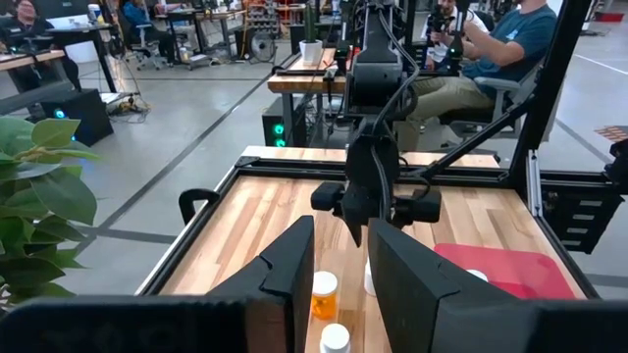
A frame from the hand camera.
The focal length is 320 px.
- If a wiper moved leftward across the whole photo, which would it pass later, the plant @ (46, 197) or the white cap @ (335, 336)?
- The plant
- To tap the plant on the edge farthest from the gripper, which edge should the gripper aim for, right or left as seen by the camera?
- Left
